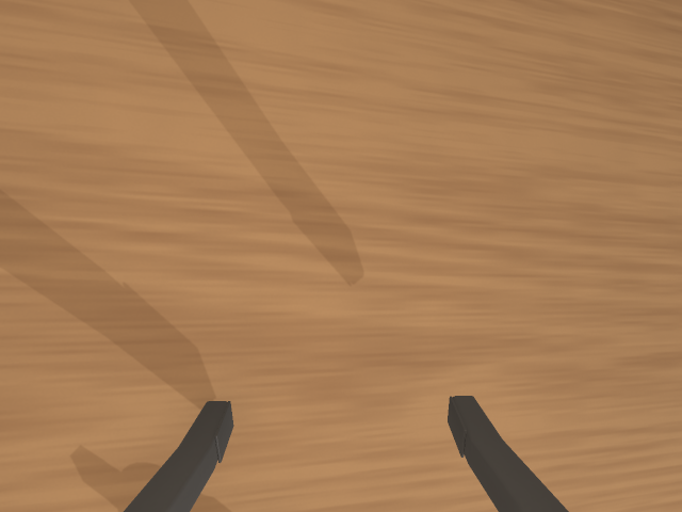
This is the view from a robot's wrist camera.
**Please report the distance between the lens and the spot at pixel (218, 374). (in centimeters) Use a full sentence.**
The depth of the spot at pixel (218, 374) is 12.9 centimeters.

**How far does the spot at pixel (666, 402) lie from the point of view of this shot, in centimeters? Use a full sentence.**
The spot at pixel (666, 402) lies at roughly 17.7 centimeters from the camera.

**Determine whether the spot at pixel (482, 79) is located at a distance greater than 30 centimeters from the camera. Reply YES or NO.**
NO.

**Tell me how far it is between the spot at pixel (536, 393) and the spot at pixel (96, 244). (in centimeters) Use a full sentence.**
The actual distance between the spot at pixel (536, 393) and the spot at pixel (96, 244) is close to 17.9 centimeters.

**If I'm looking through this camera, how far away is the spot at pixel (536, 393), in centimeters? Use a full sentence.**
Seen from the camera, the spot at pixel (536, 393) lies at a depth of 16.0 centimeters.

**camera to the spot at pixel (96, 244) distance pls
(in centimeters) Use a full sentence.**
Measured from the camera, the spot at pixel (96, 244) is 12.2 centimeters away.

